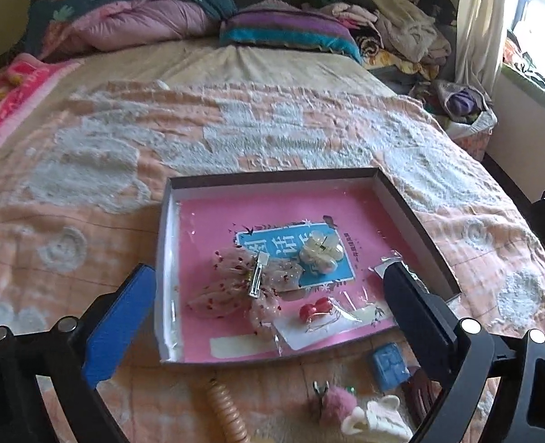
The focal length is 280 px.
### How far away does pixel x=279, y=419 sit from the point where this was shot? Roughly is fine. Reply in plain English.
Pixel x=279, y=419 sits about 8 in away.

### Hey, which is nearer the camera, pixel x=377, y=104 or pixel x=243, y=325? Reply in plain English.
Should be pixel x=243, y=325.

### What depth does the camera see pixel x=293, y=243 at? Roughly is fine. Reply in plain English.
Approximately 13 in.

